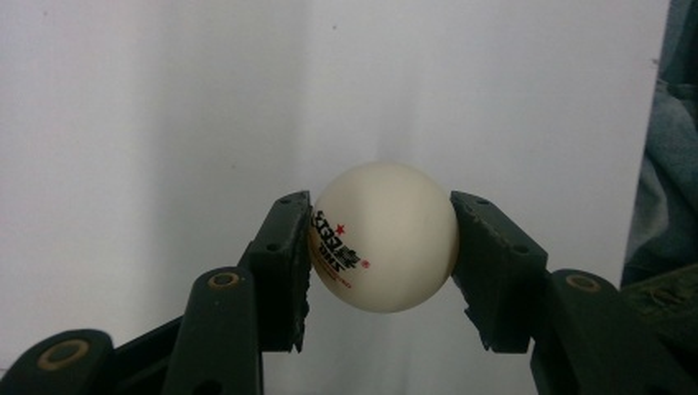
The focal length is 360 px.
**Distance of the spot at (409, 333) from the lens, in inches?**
Maybe 6.4in.

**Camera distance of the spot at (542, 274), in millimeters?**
Depth: 68mm.

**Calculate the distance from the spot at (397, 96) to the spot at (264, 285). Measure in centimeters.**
About 10.4cm.

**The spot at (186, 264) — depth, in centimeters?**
The spot at (186, 264) sits about 16.3cm away.

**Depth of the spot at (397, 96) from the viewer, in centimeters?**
Depth: 14.8cm.

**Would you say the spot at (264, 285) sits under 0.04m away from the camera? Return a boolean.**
false

